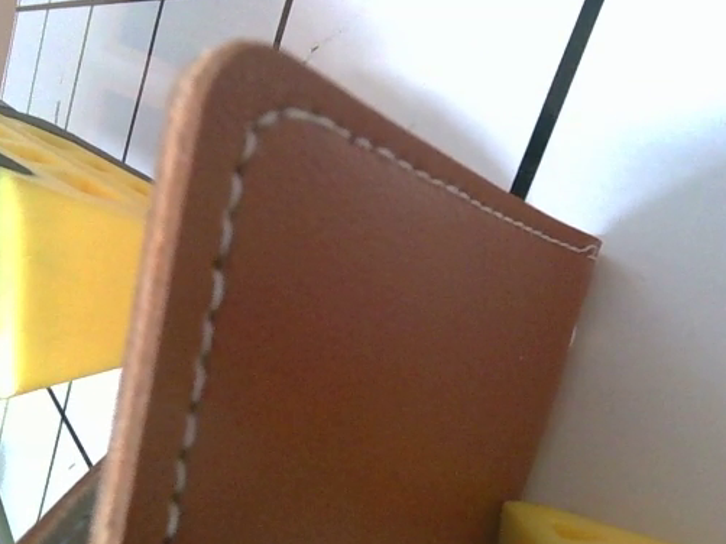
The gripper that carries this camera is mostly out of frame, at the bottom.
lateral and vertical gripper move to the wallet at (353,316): 0.1cm right; 4.9cm up.
